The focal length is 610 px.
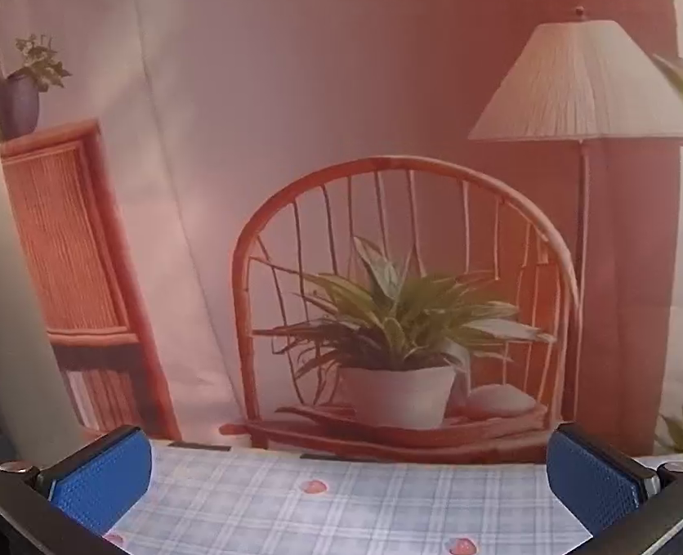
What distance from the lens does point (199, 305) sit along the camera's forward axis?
2.479ft

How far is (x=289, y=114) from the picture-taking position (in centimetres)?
63.5

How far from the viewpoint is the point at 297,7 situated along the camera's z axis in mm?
589

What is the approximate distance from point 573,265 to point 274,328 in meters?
0.357

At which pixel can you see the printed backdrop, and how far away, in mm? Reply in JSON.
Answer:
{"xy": [395, 122], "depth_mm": 612}

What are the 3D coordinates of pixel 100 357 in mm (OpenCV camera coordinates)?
(-343, 113, 820)

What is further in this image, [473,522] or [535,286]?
[535,286]

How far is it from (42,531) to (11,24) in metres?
0.801

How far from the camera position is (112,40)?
2.115ft

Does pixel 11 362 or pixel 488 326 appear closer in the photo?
pixel 488 326

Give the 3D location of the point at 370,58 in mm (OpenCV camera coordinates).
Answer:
(29, -222, 593)

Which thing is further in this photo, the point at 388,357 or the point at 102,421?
the point at 102,421

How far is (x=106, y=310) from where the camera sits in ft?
2.579

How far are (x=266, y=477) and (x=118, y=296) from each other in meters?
0.313

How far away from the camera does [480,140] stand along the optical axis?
1.963ft

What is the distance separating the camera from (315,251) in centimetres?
68.8

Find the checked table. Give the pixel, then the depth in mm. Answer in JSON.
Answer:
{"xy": [377, 516], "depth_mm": 573}

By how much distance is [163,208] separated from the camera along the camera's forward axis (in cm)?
71.1

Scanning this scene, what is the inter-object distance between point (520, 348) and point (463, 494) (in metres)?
0.190
